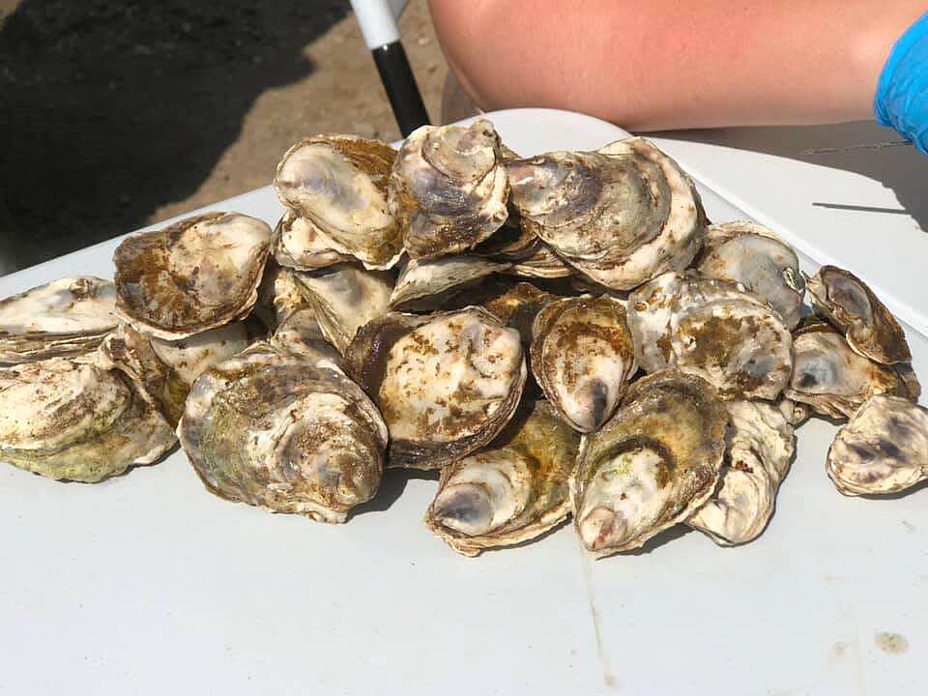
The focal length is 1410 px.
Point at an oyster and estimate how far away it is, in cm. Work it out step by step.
Location: (284, 434)
Endpoints: (188, 399), (381, 471)
Span in the image = √((381 - 188)² + (471 - 399)²) = 206 px
Physical span ≈ 8.3 cm
Distance = focal length · physical span / span in the image = 1410 · 8.3 / 206 = 56.8 cm
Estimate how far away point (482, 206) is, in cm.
54.8
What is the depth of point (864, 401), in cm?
58.1
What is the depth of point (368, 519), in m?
0.59
